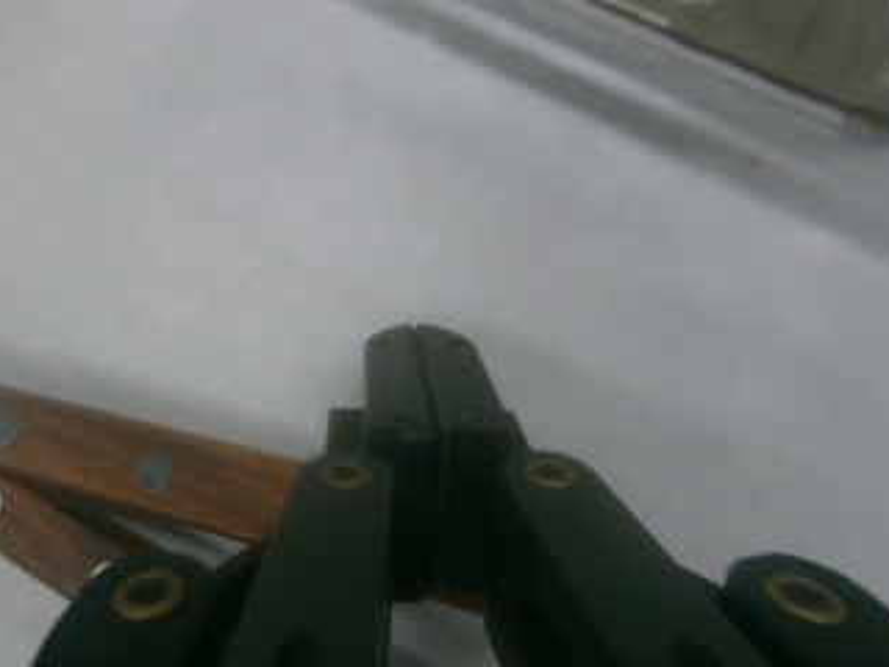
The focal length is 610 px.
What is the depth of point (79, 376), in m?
0.12
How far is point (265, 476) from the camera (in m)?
0.08
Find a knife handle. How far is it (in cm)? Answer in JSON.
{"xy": [154, 471], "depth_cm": 8.5}
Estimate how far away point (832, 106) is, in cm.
11.7
